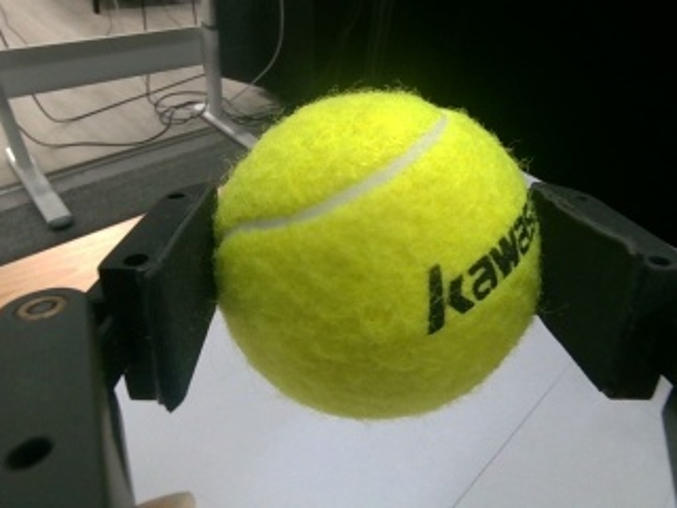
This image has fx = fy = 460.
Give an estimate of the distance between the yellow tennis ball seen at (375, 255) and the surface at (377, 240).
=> 0.2cm
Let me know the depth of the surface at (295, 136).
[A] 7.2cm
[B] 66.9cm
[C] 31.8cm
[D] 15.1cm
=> A
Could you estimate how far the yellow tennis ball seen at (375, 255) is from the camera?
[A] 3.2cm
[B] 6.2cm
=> B
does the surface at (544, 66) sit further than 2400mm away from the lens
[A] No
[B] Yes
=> A
